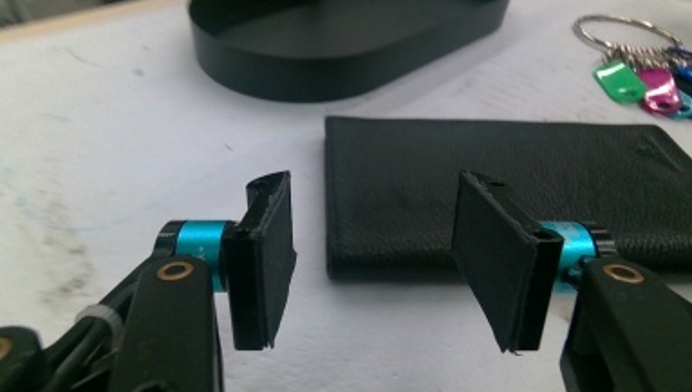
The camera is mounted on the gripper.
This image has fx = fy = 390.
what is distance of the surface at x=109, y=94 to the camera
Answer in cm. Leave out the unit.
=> 23.8
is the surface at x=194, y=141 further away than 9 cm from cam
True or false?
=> true
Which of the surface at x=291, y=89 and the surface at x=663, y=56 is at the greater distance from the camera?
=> surface at x=663, y=56
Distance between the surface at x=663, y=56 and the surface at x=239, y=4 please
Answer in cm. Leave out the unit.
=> 33.1
